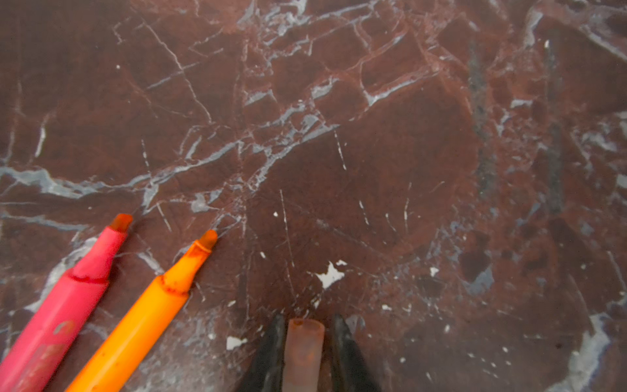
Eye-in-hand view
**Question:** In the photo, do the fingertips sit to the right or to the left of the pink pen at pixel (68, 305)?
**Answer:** right

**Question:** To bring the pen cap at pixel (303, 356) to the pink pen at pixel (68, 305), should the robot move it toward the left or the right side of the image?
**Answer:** left

